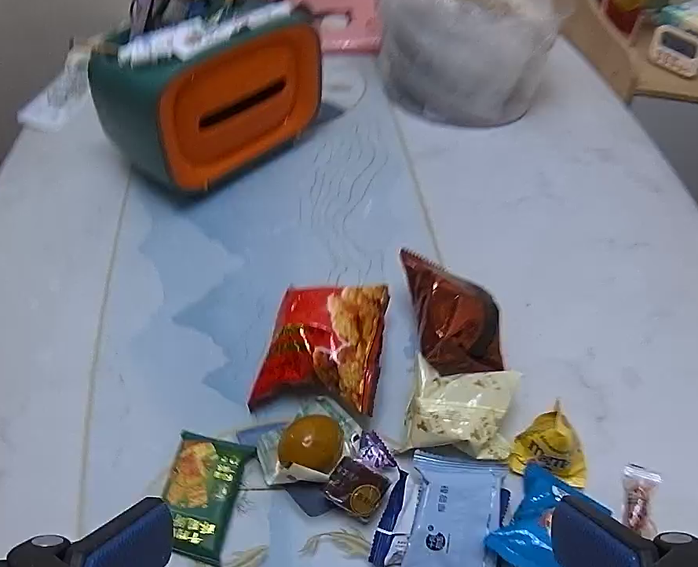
As for the spot at 661,451 and the spot at 341,89, the farther away is the spot at 341,89.
The spot at 270,502 lies at a distance from the spot at 687,84 of about 78.9 cm.
The distance between the lens and the spot at 270,502 is 36.4 cm.
From the lens, the spot at 240,181 is about 57.6 cm away.
